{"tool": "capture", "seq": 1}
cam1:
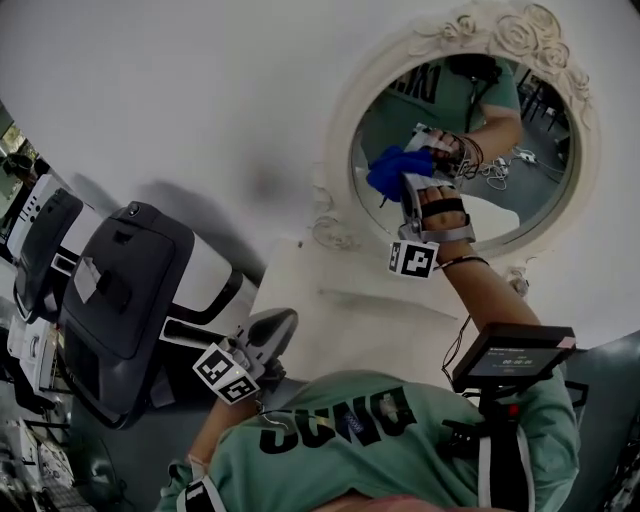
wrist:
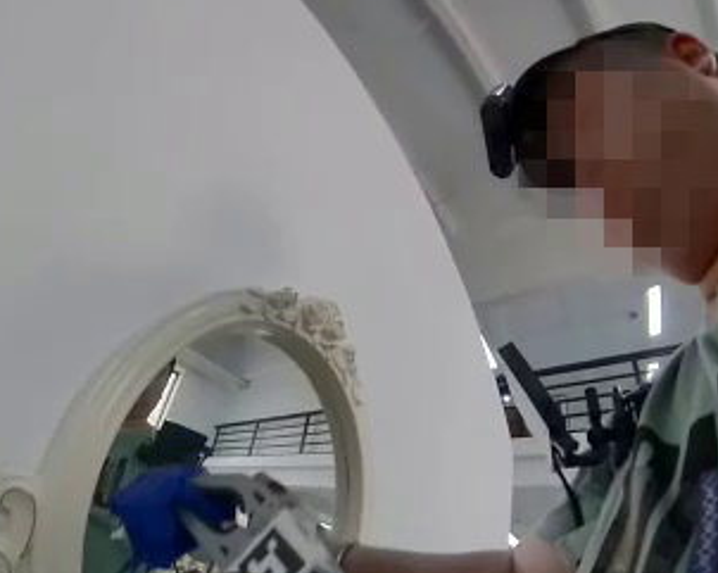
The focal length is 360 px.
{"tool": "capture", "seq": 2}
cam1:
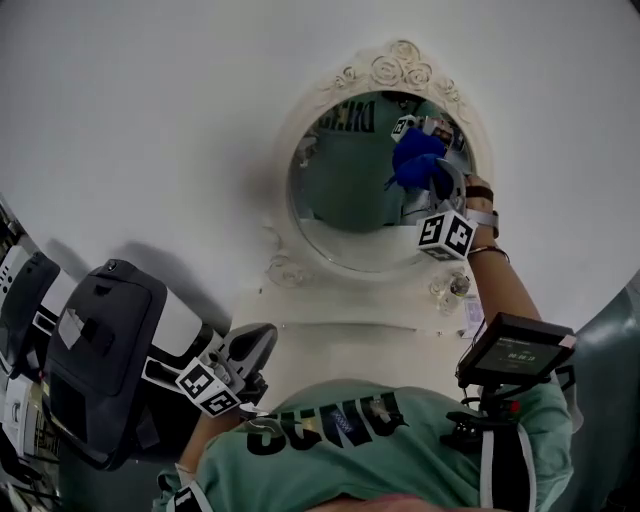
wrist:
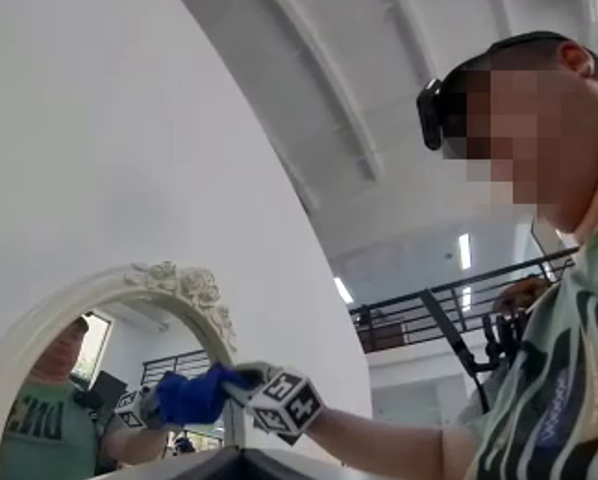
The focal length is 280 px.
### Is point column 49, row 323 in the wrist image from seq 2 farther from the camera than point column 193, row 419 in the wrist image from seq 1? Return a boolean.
false

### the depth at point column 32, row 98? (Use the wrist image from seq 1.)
0.349 m

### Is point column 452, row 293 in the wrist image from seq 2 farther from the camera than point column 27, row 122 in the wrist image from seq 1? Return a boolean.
true

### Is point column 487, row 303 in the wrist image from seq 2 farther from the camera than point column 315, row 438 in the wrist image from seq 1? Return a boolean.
true

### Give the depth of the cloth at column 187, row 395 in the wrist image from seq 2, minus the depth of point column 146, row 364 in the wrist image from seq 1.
0.086 m

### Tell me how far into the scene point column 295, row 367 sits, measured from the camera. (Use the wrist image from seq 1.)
0.603 m

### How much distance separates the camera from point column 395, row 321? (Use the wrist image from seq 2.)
4.410 m

